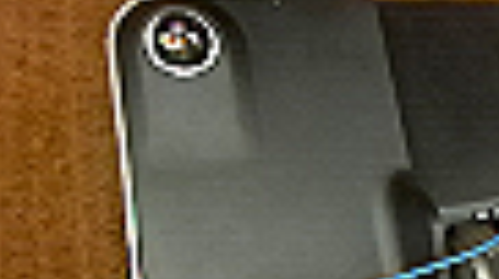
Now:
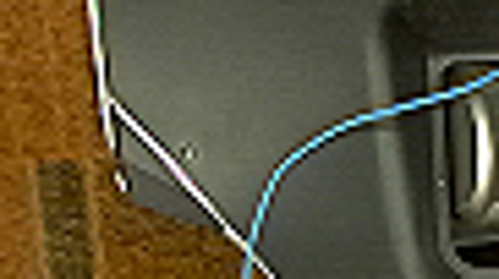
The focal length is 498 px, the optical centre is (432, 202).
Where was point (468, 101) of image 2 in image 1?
[474, 265]
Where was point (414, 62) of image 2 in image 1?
[418, 227]
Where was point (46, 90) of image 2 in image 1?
[75, 260]
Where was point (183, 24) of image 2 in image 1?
[209, 214]
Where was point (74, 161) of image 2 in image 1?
out of view
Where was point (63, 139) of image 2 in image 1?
out of view
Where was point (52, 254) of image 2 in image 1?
out of view
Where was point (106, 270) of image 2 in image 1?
out of view
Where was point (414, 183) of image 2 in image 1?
out of view
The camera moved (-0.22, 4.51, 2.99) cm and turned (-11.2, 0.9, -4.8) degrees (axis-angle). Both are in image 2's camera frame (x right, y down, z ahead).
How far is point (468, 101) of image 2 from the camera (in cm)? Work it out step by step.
In image 1: (474, 265)
Lens distortion: small
With the camera's turn undone = (474, 265) rotated by (11.2, -0.9, 4.8) degrees = (465, 170)
Disparity in y = 170 - 101 = 69 px
Pixels from centre = 170 - 202 = -32 px
Depth = (focal length × move down - pixels from centre × move ahead) / disparity = (498 × 4.51 - (-32) × 2.99) / 69 = (2245.98 - (-95.68)) / 69 = 2341.66 / 69 = 33.9 cm
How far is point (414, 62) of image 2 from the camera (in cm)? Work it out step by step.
In image 1: (418, 227)
Lens distortion: small
With the camera's turn undone = (418, 227) rotated by (11.2, -0.9, 4.8) degrees = (412, 128)
Disparity in y = 128 - 62 = 66 px
Pixels from centre = 128 - 202 = -74 px
Depth = (focal length × move down - pixels from centre × move ahead) / disparity = (498 × 4.51 - (-74) × 2.99) / 66 = (2245.98 - (-221.26)) / 66 = 2467.24 / 66 = 37.4 cm
